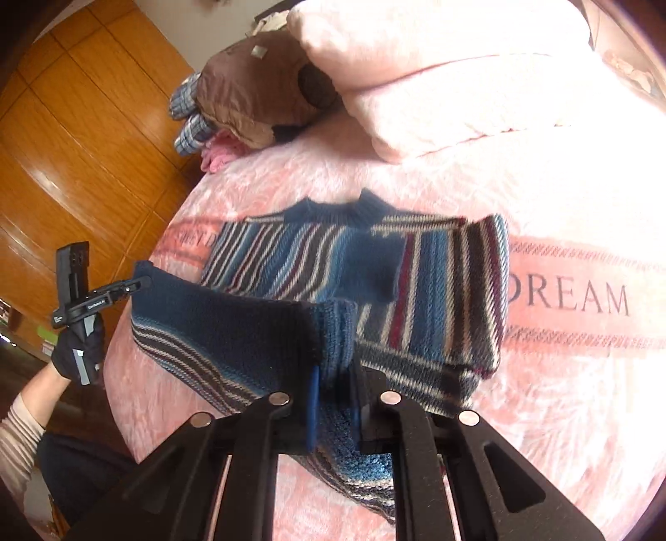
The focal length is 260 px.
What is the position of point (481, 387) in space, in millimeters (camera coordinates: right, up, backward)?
(152, -106, -215)

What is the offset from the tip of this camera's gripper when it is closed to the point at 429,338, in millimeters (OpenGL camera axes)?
(95, -19, -109)

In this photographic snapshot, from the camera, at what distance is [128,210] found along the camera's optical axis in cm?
136.0

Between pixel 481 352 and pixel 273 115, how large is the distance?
28.75 inches

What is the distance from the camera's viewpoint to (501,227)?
0.24 m

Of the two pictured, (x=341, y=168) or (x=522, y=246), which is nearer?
(x=522, y=246)

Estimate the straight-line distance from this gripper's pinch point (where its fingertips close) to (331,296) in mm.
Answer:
187

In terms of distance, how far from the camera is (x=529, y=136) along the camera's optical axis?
0.32 m

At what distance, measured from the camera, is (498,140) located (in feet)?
1.16

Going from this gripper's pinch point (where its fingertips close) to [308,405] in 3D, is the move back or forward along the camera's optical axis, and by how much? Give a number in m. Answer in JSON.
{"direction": "back", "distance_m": 0.049}

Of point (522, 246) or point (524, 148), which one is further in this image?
point (524, 148)

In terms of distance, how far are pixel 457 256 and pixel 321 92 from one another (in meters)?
0.63

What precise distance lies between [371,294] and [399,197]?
0.18 meters

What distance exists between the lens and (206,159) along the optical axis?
0.88 m

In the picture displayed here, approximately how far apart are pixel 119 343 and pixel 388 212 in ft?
2.85

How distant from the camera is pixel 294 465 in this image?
0.25 m

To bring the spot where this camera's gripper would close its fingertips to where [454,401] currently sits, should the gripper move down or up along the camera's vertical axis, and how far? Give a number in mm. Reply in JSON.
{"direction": "down", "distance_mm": 78}

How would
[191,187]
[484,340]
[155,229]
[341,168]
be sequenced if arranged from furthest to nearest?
[191,187] → [155,229] → [341,168] → [484,340]

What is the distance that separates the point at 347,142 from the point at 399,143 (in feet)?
0.64

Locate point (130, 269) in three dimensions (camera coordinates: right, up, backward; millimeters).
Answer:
(-1472, 101, -1439)

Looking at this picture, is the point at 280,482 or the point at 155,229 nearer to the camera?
the point at 280,482

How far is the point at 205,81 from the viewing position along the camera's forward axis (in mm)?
529

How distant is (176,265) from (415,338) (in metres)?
0.63

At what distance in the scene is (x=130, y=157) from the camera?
1.26 metres

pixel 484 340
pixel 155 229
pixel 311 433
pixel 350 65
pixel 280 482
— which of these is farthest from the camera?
pixel 155 229

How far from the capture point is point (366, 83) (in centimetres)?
36.4

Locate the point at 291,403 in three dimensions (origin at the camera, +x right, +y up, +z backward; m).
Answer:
(-0.014, -0.041, -0.079)
